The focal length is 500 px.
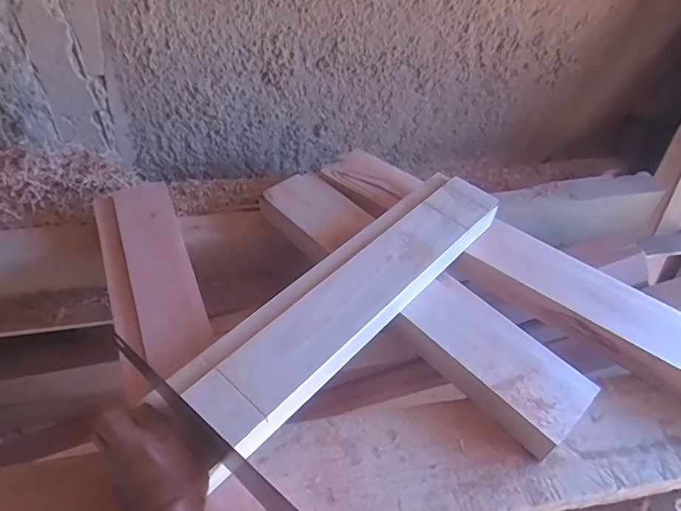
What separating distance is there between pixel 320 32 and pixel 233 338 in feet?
1.823

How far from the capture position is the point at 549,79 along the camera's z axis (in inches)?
40.37

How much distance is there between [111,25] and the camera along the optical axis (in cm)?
77.0

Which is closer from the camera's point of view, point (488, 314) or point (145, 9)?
point (488, 314)

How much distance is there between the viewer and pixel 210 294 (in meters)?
0.842

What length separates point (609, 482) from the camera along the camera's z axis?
58.4 cm

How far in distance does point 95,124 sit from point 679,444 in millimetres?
999

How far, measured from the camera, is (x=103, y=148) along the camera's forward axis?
90.6 cm

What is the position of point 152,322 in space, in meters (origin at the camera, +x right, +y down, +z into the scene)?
(-0.238, 0.085, 0.634)

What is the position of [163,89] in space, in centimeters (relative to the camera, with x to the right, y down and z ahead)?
(-30.4, -28.5, 86.1)

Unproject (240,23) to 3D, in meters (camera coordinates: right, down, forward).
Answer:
(-0.162, -0.375, 0.811)

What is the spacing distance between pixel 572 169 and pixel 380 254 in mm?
679

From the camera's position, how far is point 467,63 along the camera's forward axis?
95.4 centimetres

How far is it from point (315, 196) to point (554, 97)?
59.6cm

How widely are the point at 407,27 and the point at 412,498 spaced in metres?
0.743

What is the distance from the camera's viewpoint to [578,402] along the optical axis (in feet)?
1.942

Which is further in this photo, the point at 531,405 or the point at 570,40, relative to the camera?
the point at 570,40

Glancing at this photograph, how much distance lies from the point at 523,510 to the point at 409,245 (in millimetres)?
336

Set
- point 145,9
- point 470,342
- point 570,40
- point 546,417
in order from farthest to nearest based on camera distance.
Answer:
point 570,40 → point 145,9 → point 470,342 → point 546,417

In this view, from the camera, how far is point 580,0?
2.968ft

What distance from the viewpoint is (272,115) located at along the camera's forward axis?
94.5cm

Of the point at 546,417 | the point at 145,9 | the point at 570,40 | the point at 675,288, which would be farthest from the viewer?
the point at 570,40
